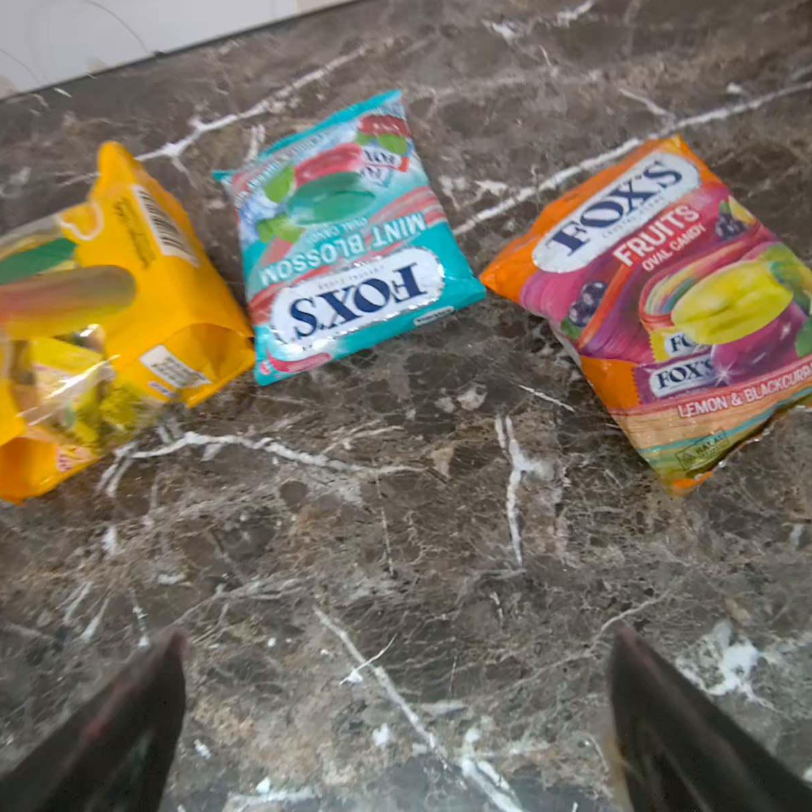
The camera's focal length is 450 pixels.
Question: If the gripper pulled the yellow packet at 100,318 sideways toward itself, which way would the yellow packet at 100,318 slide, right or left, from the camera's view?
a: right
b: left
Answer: a

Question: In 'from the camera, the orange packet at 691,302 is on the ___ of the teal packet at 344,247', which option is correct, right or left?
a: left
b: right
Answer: b

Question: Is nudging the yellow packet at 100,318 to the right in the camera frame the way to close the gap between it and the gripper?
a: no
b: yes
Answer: b

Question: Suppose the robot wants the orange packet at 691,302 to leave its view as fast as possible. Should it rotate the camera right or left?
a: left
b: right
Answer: a

